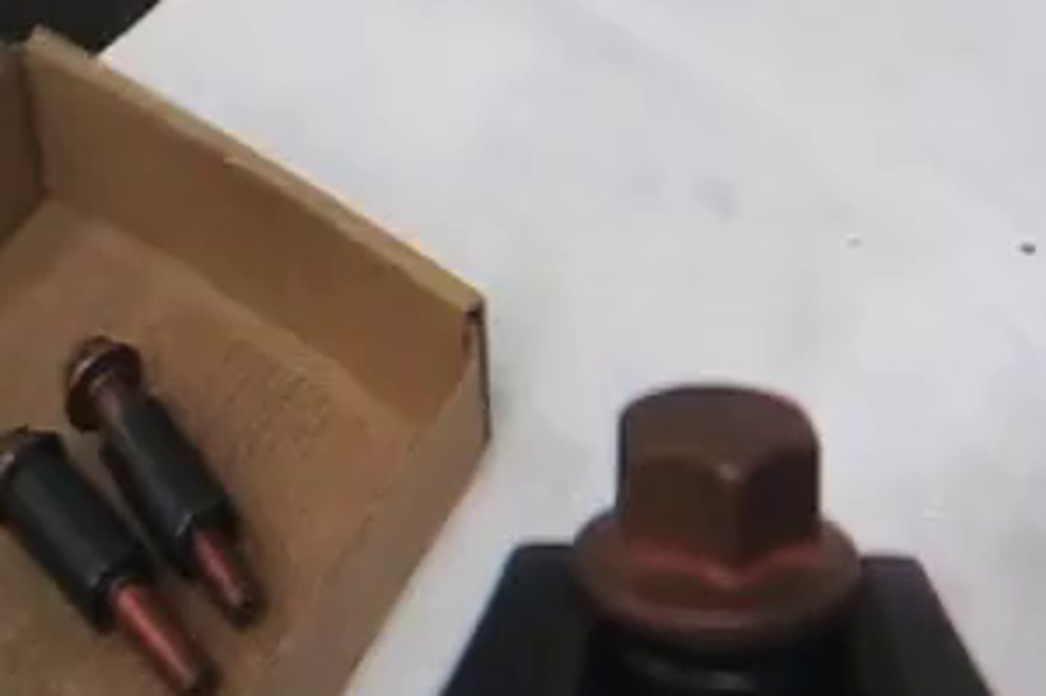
Judging by the image, how wide do you think the copper bolt at pixel x=711, y=554 is?
=> 0.015 meters, roughly.
Estimate the distance between the camera and the brown cardboard box at pixel x=57, y=208.
=> I'd say 0.372 meters.
